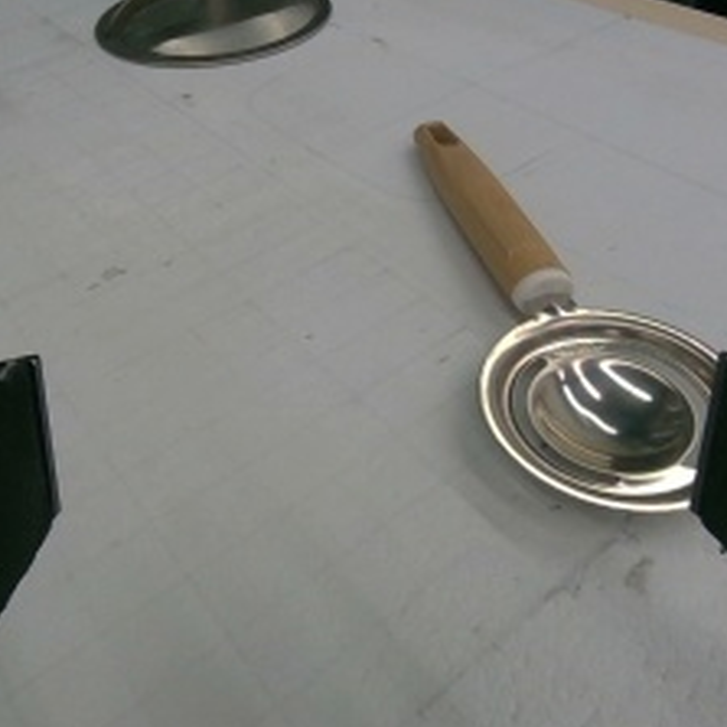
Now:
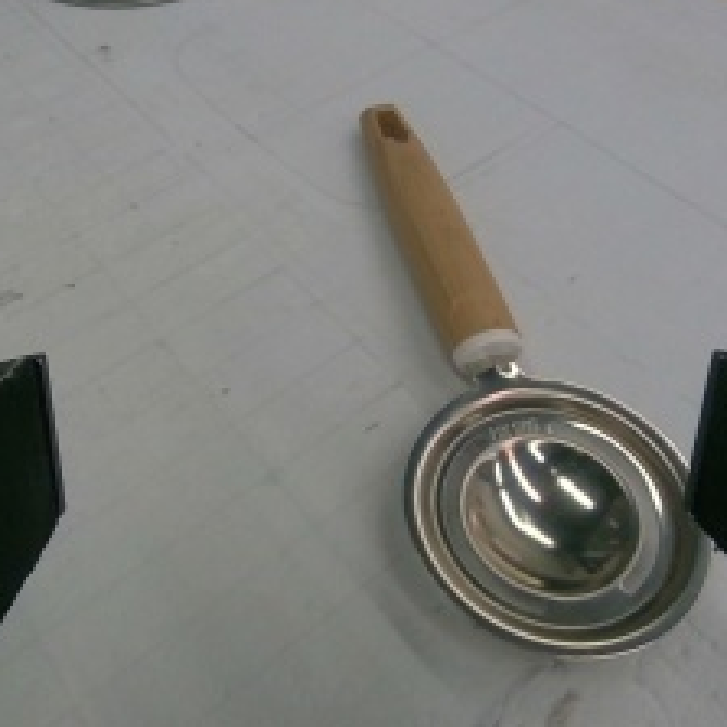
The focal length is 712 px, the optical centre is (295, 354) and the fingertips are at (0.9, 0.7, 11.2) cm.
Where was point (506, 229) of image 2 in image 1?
[550, 212]
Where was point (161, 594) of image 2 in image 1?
[261, 489]
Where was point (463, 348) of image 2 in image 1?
[520, 286]
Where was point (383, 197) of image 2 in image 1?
[439, 190]
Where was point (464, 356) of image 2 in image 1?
[522, 295]
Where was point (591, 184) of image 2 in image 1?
[622, 178]
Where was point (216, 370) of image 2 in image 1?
[300, 321]
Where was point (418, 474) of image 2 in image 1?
[488, 382]
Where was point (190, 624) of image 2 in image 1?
[290, 510]
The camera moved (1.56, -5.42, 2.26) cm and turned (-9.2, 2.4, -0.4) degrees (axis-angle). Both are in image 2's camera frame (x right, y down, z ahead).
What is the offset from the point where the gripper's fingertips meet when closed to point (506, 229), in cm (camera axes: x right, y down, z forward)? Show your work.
Match in image 1: (550, 212)
Lens distortion: small
With the camera's turn undone = (550, 212) rotated by (9.2, -2.4, 0.4) degrees = (529, 93)
Disparity in y = 93 − 229 = -136 px
Pixels from centre = 93 − 354 = -261 px
Depth = (focal length × move down − pixels from centre × move ahead) ÷ disparity = (712 × (-5.42) − (-261) × 2.26) ÷ (-136) = (-3859.04 − (-589.86)) ÷ (-136) = -3269.18 ÷ (-136) = 24.0 cm
Right of the camera = (x − centre x) × depth ÷ focal length = (506 − 295) × 24.0 ÷ 712 = 7.1 cm
Down from the camera = (y − centre y) × depth ÷ focal length = (229 − 354) × 24.0 ÷ 712 = -4.2 cm
Offset = (right, down, depth) − fingertips = (7.1, -4.2, 24.0) − (0.9, 0.7, 11.2) = (6.2, -4.9, 12.8) cm
Is that point where the fingertips would close? no
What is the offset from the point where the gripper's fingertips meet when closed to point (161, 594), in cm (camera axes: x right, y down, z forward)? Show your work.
Match in image 1: (261, 489)
Lens distortion: small
With the camera's turn undone = (261, 489) rotated by (9.2, -2.4, 0.4) degrees = (231, 373)
Disparity in y = 373 − 594 = -221 px
Pixels from centre = 373 − 354 = 19 px
Depth = (focal length × move down − pixels from centre × move ahead) ÷ disparity = (712 × (-5.42) − 19 × 2.26) ÷ (-221) = (-3859.04 − 42.94) ÷ (-221) = -3901.98 ÷ (-221) = 17.7 cm
Right of the camera = (x − centre x) × depth ÷ focal length = (161 − 295) × 17.7 ÷ 712 = -3.3 cm
Down from the camera = (y − centre y) × depth ÷ focal length = (594 − 354) × 17.7 ÷ 712 = 6.0 cm
Offset = (right, down, depth) − fingertips = (-3.3, 6.0, 17.7) − (0.9, 0.7, 11.2) = (-4.2, 5.3, 6.5) cm
Is that point where the fingertips would close? no
